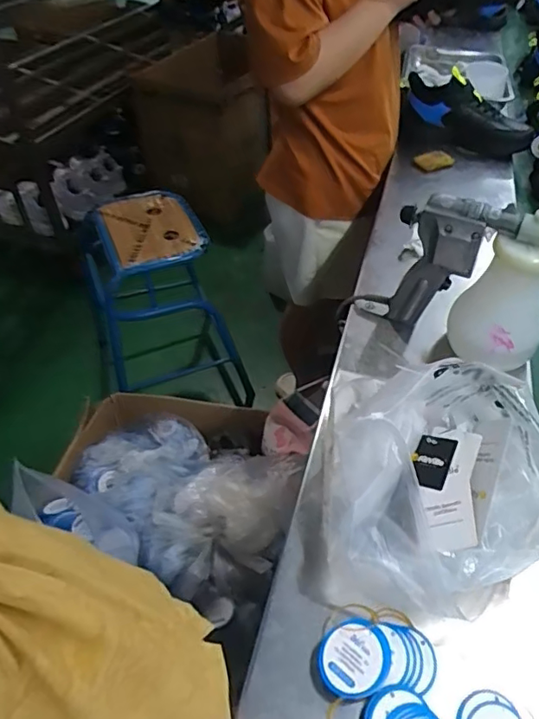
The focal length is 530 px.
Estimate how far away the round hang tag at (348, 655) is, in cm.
40.7
